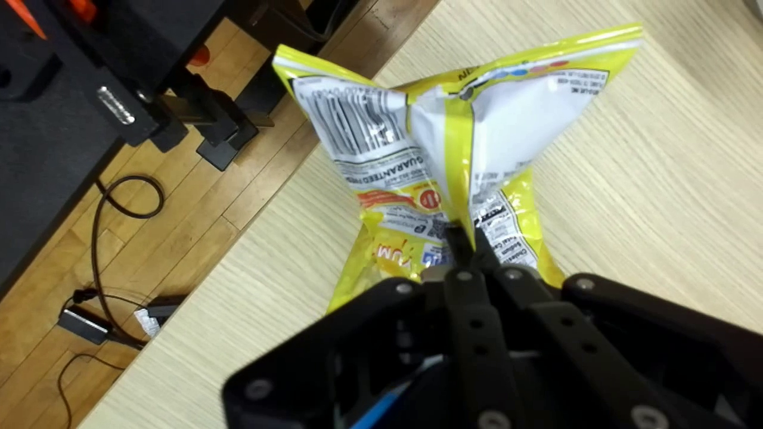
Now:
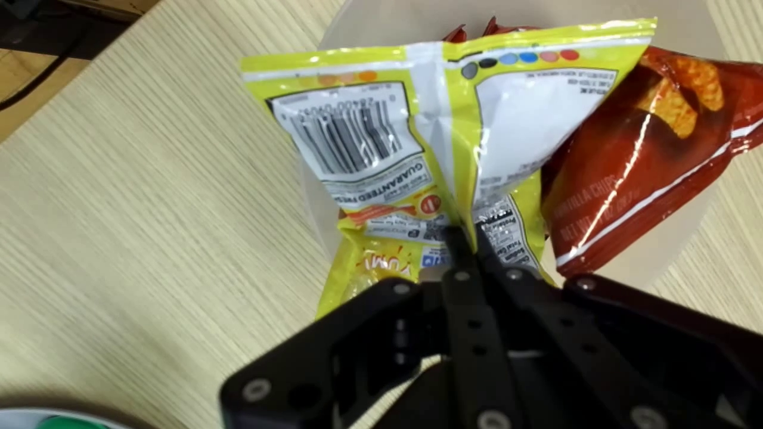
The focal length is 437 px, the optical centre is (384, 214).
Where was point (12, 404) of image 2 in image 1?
hidden
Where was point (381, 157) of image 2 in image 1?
moved
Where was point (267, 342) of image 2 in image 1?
[659, 218]
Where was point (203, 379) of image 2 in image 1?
[600, 265]
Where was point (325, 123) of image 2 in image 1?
moved
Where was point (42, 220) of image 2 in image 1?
hidden
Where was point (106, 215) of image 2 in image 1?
hidden
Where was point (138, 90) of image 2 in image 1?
out of view
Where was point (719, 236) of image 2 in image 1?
out of view
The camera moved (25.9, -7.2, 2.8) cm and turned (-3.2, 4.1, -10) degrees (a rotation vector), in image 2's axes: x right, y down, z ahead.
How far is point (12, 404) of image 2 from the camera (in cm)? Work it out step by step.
In image 1: hidden, so can't triangulate
Estimated depth ≈ 30.4 cm
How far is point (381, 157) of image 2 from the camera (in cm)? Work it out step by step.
In image 1: it moved, so can't triangulate
Estimated depth ≈ 15.5 cm
